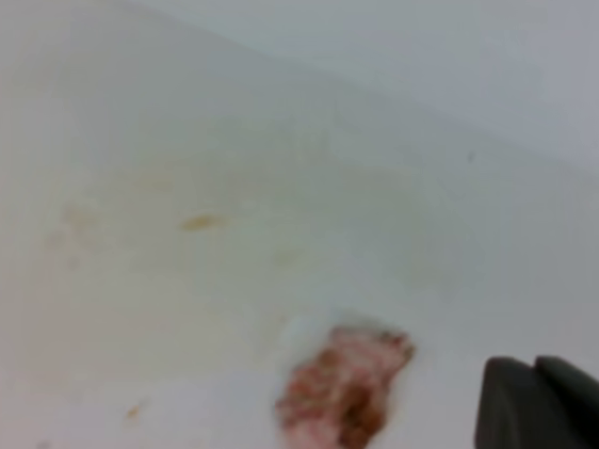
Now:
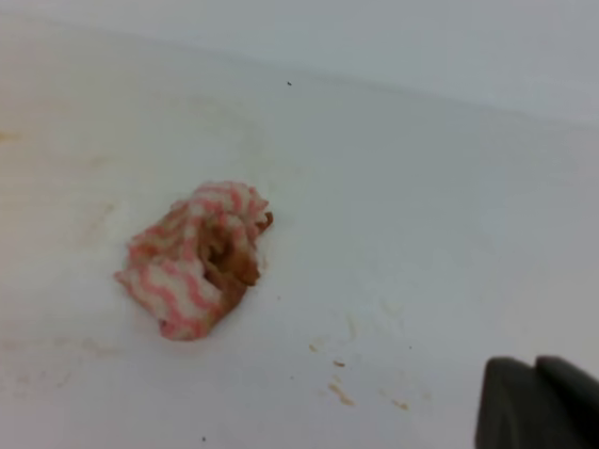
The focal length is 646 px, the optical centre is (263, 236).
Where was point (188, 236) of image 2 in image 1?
[333, 399]
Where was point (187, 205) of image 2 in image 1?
[339, 359]
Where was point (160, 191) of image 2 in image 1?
[322, 305]
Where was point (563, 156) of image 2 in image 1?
out of view
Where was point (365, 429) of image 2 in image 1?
out of view
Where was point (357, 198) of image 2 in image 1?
[496, 336]
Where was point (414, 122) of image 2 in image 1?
[580, 234]
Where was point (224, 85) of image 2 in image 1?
[399, 166]
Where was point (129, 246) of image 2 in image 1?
[290, 379]
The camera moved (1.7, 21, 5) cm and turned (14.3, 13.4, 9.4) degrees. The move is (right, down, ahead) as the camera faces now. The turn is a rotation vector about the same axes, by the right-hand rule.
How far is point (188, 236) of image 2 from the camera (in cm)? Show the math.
In image 1: (333, 399)
Lens distortion: small
Corrected for the turn = (333, 399) rotated by (-14.3, -13.4, -9.4) degrees = (223, 583)
Disparity in y = 583 - 236 = 347 px
Pixels from centre = 583 - 236 = 347 px
Depth = (focal length * move down - pixels from centre * move ahead) / disparity = (646 * 21 - 347 * 5) / 347 = (13566 - 1735) / 347 = 11831 / 347 = 34.1 cm
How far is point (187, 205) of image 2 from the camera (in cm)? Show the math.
In image 1: (339, 359)
Lens distortion: small
Corrected for the turn = (339, 359) rotated by (-14.3, -13.4, -9.4) degrees = (222, 535)
Disparity in y = 535 - 205 = 330 px
Pixels from centre = 535 - 236 = 299 px
Depth = (focal length * move down - pixels from centre * move ahead) / disparity = (646 * 21 - 299 * 5) / 330 = (13566 - 1495) / 330 = 12071 / 330 = 36.6 cm
